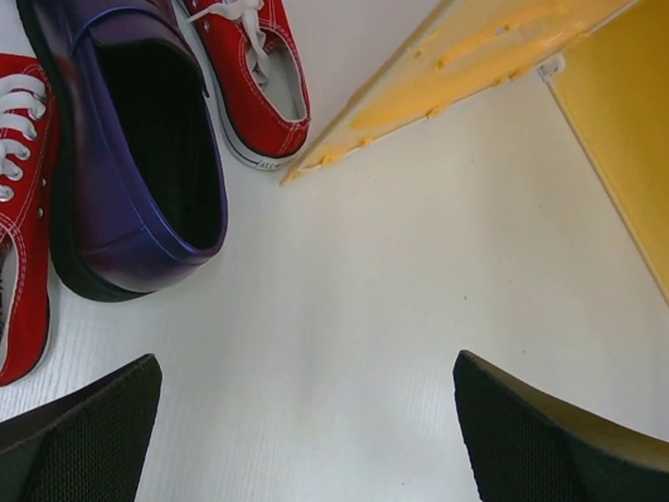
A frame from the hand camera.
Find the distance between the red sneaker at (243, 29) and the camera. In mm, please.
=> 351
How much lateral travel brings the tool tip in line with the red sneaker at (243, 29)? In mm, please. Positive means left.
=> +44
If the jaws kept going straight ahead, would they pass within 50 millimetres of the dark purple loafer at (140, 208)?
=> No.
